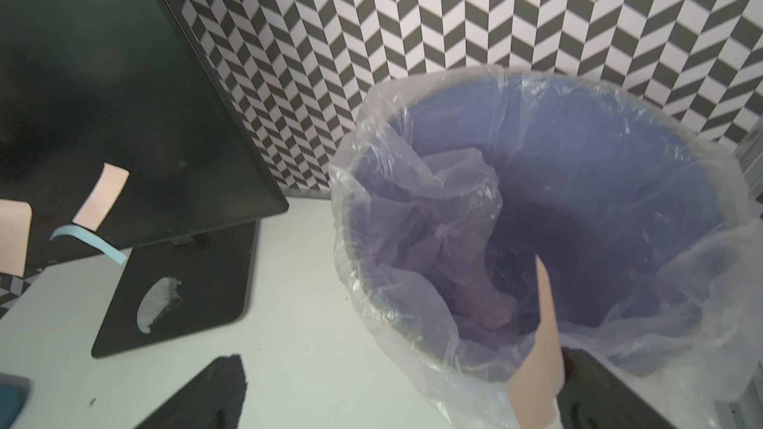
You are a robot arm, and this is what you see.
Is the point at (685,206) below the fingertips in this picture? no
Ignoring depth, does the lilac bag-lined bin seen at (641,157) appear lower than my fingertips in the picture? no
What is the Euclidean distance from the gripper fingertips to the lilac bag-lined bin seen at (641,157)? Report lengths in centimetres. approx. 26.4 cm
